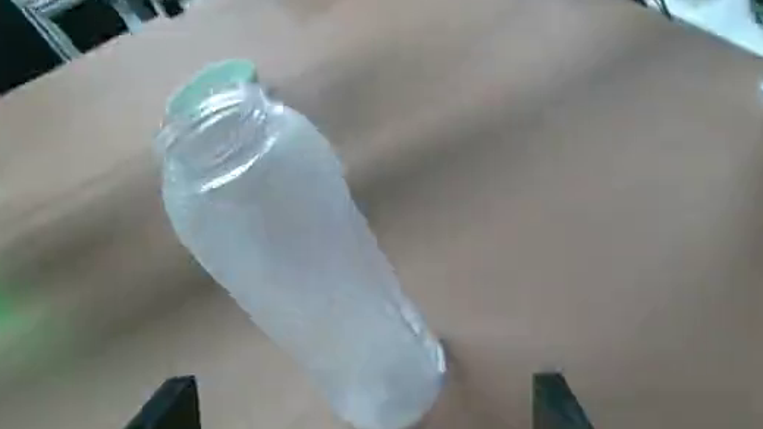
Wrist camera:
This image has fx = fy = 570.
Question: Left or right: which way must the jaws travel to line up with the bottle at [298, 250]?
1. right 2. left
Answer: 2

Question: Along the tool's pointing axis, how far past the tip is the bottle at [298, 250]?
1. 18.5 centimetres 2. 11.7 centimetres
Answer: 2

